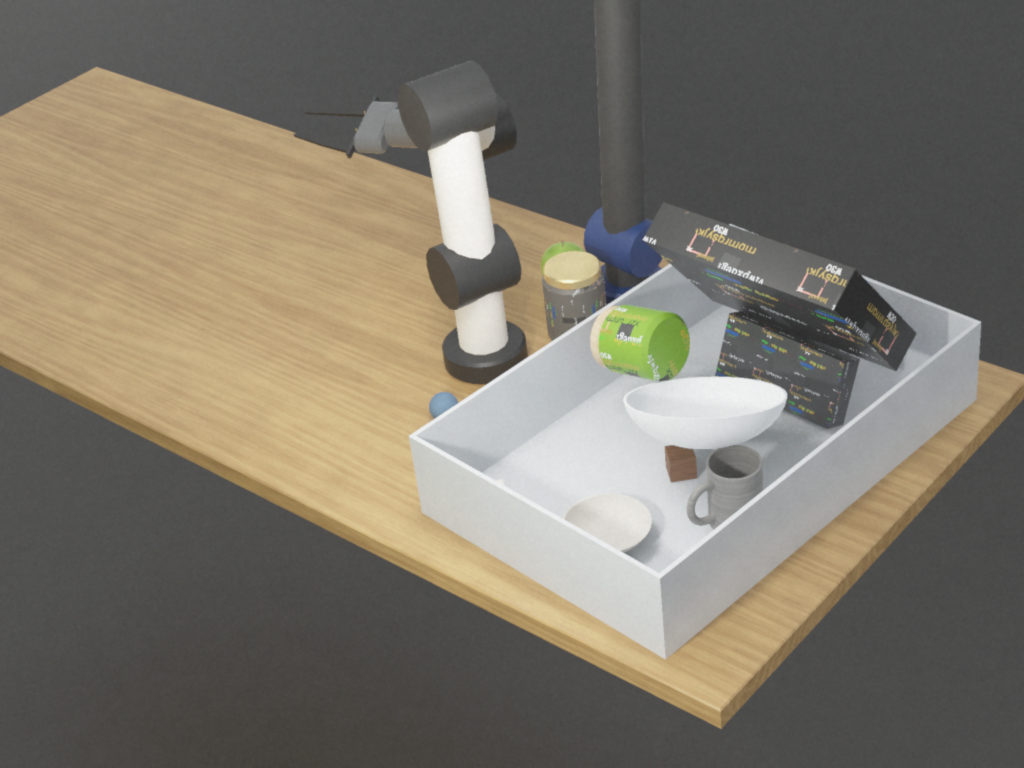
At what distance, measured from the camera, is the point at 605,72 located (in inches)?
91.58

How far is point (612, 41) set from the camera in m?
2.296

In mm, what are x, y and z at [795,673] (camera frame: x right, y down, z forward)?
(468, 478, 2939)

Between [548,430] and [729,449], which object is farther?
[548,430]

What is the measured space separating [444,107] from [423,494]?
0.476m

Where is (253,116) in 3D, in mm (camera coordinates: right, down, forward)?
(-697, -721, 4798)

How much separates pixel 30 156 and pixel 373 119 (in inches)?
29.67

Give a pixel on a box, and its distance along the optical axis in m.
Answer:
(790, 367), 2.253 m

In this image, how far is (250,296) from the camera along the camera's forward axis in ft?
8.693

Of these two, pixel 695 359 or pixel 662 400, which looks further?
pixel 695 359

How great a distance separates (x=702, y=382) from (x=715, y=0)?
3.104 meters

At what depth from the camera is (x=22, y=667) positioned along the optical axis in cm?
314.0

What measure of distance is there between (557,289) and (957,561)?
1103 mm

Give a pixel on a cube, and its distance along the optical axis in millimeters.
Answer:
(680,463), 2178 millimeters

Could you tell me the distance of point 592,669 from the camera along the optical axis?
299.4cm

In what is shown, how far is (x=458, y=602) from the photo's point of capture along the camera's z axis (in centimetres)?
316.1

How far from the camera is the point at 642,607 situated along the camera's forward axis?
1.937m

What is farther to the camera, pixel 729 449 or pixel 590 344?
pixel 590 344

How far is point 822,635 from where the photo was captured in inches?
118.24
